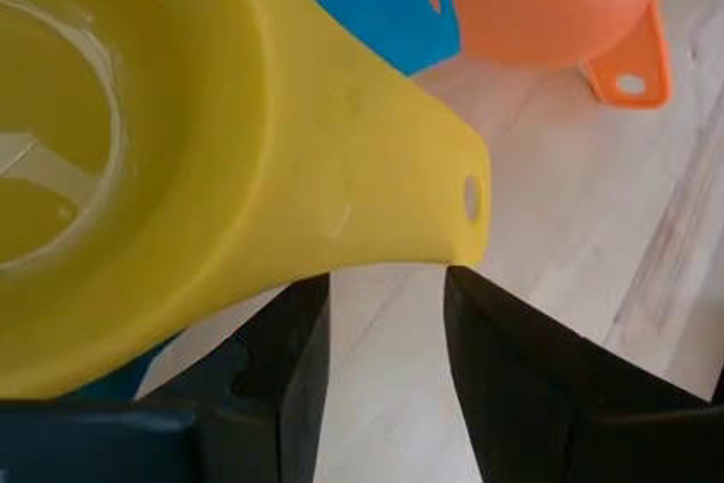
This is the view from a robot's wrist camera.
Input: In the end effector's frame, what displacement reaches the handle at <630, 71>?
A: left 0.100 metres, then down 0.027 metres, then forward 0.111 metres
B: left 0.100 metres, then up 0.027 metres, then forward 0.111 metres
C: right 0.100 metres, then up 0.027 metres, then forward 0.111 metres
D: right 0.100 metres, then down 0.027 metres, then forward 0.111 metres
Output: C
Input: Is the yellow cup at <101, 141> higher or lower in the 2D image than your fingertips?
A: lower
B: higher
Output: B
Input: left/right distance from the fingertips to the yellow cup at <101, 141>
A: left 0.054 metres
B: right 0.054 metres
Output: A
